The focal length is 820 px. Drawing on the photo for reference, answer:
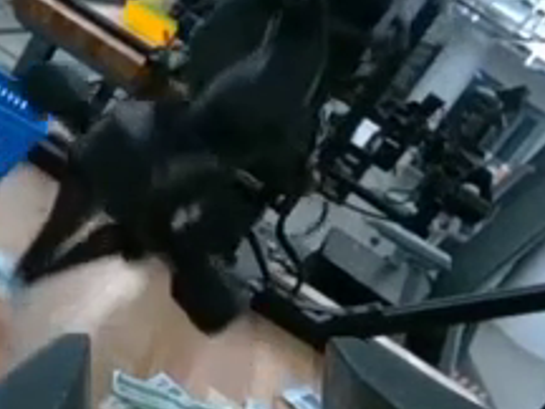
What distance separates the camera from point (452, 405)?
8.5cm

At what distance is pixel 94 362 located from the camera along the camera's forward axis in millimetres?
491

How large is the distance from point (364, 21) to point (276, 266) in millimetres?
405

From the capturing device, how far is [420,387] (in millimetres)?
90

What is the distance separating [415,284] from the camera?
2317mm

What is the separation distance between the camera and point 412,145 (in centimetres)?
306.9

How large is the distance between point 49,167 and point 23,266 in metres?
0.29

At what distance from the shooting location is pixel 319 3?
405mm

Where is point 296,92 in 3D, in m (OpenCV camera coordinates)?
(0.010, -0.052, 0.395)

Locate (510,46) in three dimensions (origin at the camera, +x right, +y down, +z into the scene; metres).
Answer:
(1.147, -0.772, 4.318)

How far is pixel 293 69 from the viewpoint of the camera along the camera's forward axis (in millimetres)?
395

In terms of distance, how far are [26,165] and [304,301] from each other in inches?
11.36

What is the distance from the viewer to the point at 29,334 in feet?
1.54

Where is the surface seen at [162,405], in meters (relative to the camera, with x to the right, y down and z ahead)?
(-0.067, 0.122, 0.490)

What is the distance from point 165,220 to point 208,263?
36mm

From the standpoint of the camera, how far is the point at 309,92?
15.73 inches
